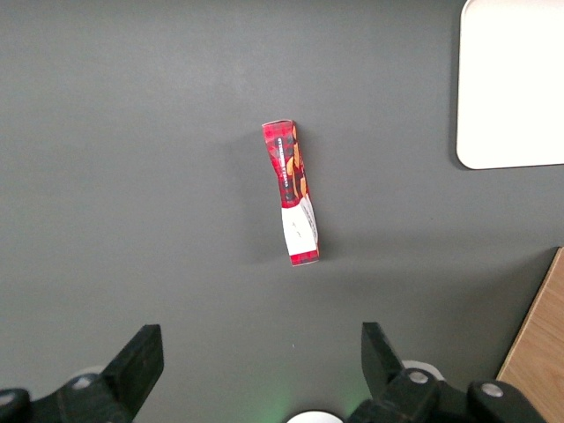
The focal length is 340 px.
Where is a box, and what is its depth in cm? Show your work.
Location: (293, 189)
Opposite edges: (277, 121), (307, 262)
Span in the image = √((307 − 277)² + (262 − 121)²) = 144 px
True span ≈ 21.3 cm
Depth = focal length × true span / span in the image = 340 × 21.3 / 144 = 50.3 cm
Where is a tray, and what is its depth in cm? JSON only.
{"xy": [515, 79], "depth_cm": 53.2}
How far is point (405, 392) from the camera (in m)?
0.10
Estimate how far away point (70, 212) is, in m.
0.61
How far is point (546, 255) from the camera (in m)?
0.59
